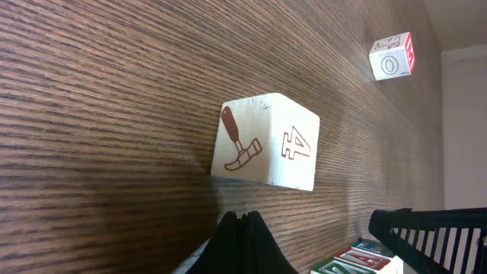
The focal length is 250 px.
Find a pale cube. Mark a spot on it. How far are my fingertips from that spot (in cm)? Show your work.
Where the fingertips would meet: at (241, 224), depth ~ 9.5 cm
Pale cube: at (266, 144), depth ~ 7.9 cm
Forward = object depth - fingertip depth = 7.9 - 9.5 = -1.6 cm
Right of the fingertips ~ 0.8 cm
Down from the fingertips ~ -3.1 cm
Total distance = sqrt(forward**2 + right**2 + down**2) = sqrt((-1.6)**2 + 0.8**2 + (-3.1)**2) = 3.6 cm
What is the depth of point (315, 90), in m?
0.160
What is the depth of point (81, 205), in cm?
6.7
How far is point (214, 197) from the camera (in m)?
0.100
